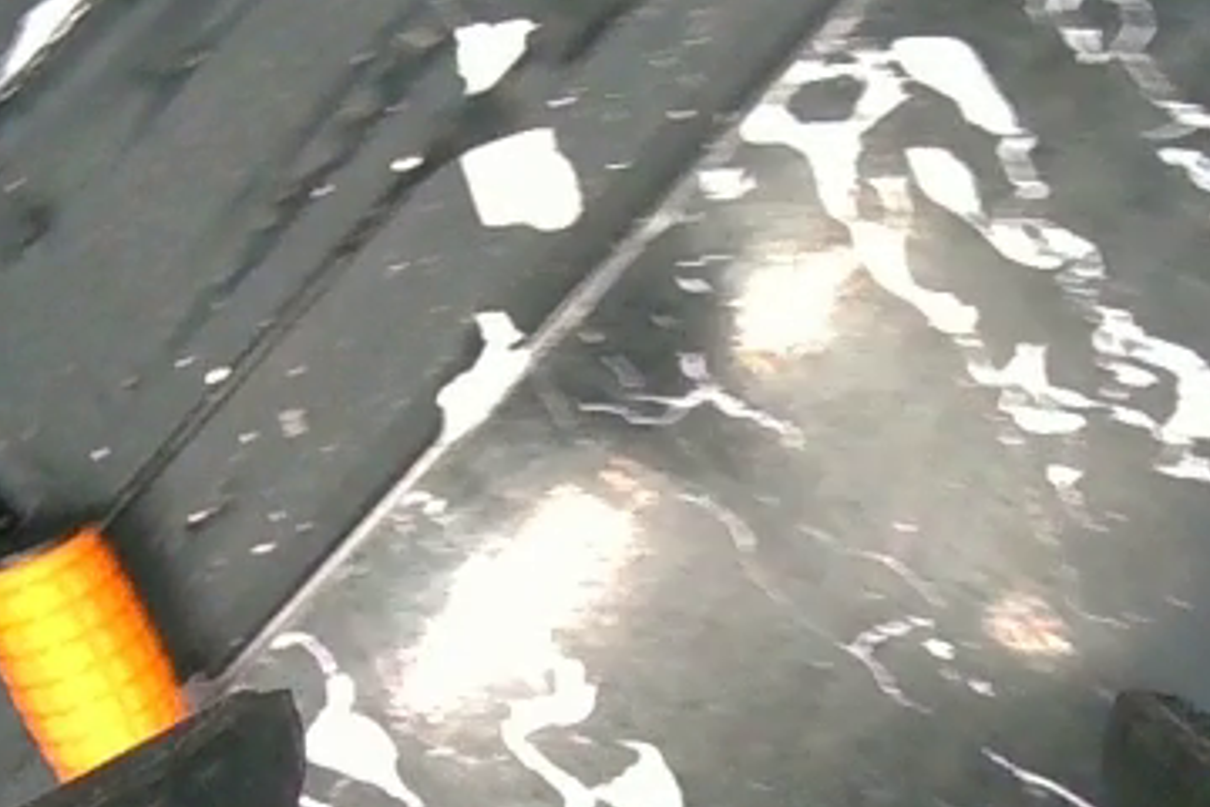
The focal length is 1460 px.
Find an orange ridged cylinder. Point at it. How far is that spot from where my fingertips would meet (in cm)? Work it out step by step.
Where the fingertips would meet: at (696, 709), depth ≈ 14.9 cm
Orange ridged cylinder: at (55, 600), depth ≈ 26.0 cm
Ahead = object depth - fingertip depth = 26.0 - 14.9 = 11.1 cm
Right of the fingertips ≈ -11.6 cm
Down from the fingertips ≈ -0.5 cm
Straight-line distance = √(ahead² + right² + down²) = √(11.1² + (-11.6)² + (-0.5)²) = 16.1 cm
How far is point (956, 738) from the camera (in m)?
0.316
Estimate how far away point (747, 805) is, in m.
0.314
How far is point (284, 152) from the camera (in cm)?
27.0
